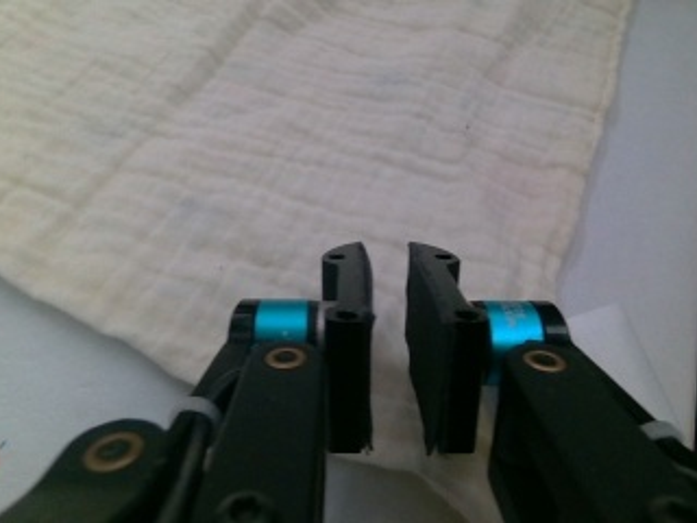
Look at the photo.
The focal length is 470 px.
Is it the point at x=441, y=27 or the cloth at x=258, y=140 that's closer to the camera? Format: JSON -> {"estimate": "cloth at x=258, y=140"}
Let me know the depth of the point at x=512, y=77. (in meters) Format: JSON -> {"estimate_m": 0.188}
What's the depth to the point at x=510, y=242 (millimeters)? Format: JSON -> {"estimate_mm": 146}
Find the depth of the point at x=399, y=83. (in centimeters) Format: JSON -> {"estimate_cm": 18.1}
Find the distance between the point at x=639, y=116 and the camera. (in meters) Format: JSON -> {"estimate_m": 0.181}
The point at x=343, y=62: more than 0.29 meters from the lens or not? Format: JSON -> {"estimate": false}
